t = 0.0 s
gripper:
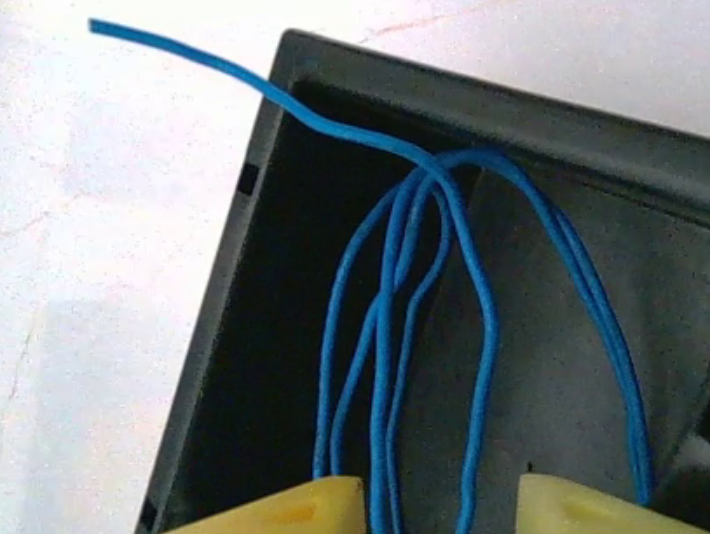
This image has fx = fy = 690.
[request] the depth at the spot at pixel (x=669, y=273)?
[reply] 165 mm
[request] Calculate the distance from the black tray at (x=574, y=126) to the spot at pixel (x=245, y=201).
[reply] 81 mm
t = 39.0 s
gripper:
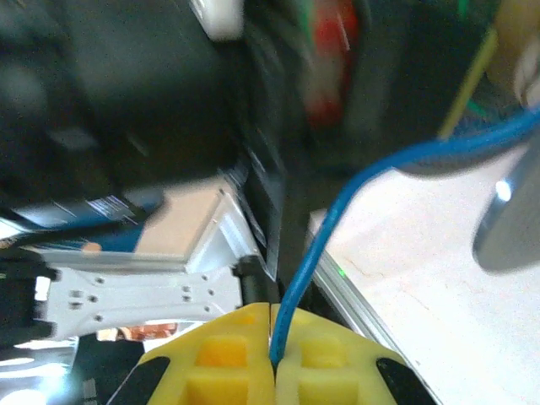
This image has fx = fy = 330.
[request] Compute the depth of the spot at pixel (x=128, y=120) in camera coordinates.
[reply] 72 mm
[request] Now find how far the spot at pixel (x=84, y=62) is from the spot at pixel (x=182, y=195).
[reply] 644 mm
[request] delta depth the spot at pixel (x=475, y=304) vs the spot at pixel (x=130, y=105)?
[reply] 268 mm
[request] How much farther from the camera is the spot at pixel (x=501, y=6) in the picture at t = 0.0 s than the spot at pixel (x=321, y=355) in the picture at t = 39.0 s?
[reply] 137 mm
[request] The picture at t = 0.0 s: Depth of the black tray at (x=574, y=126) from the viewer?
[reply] 107 mm
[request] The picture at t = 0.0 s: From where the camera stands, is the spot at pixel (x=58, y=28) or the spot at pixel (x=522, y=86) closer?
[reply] the spot at pixel (x=522, y=86)
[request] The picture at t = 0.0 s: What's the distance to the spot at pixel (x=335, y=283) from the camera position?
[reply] 167 mm
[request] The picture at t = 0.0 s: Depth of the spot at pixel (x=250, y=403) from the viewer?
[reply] 178 mm
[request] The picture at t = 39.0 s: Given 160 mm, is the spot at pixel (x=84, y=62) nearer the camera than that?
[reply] yes
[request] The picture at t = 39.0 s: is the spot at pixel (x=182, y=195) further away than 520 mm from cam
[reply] yes
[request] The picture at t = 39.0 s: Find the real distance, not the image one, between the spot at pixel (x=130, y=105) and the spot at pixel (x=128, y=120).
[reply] 3 mm
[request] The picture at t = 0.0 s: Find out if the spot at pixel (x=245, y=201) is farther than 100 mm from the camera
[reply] yes
